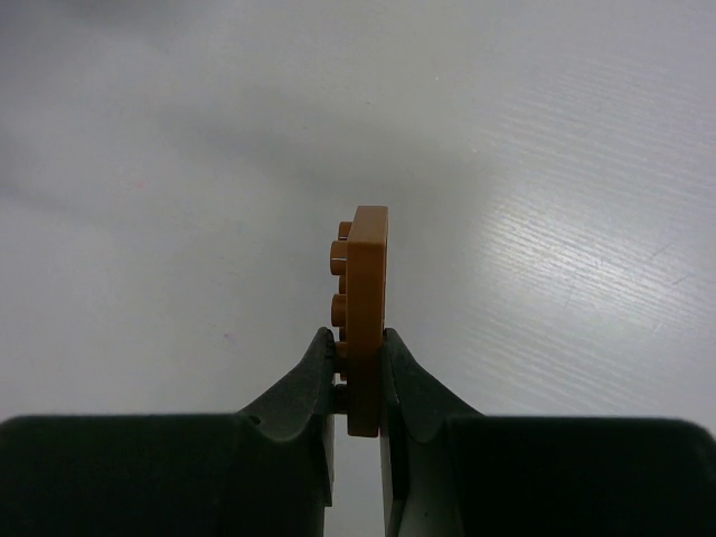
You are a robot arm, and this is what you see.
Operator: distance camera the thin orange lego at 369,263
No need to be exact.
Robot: 0.11 m.
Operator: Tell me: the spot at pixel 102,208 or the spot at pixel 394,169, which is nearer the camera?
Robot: The spot at pixel 394,169.
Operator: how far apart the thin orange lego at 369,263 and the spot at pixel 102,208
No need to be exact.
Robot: 0.24 m.
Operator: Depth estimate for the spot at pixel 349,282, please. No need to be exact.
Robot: 0.11 m.
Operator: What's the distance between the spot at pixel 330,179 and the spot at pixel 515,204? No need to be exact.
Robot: 0.10 m.
